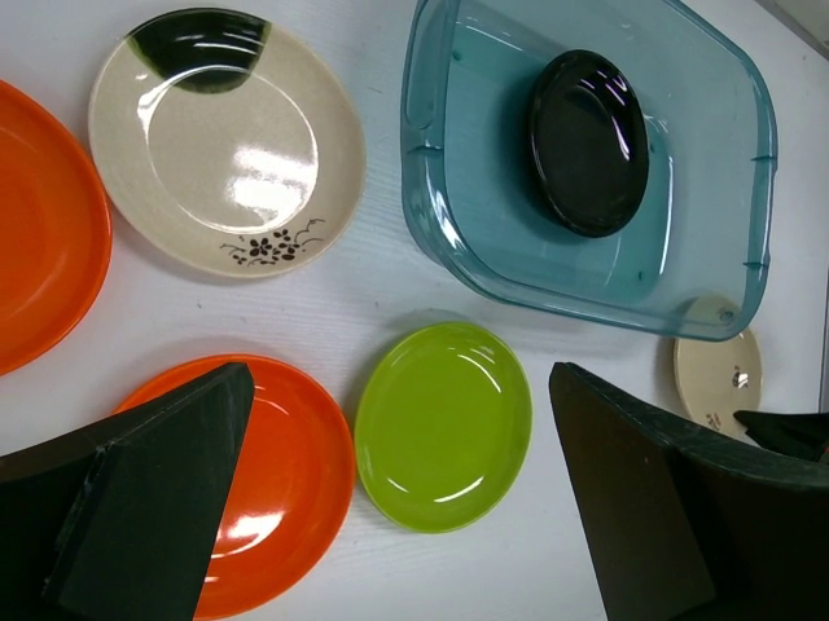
Which way should I jog the tool to line it up with the cream plate near (226, 135), left or right? Reply in plain English.
left
Check the distance from my fingertips to the orange plate near (289, 501). (Unit: cm) Reply in plain English.
Roughly 20.9 cm.
How far in the gripper's pointing direction does the cream plate near (226, 135) lie beyond the fingertips, in cm? Reply in plain English.
Roughly 18.6 cm ahead of the tips.
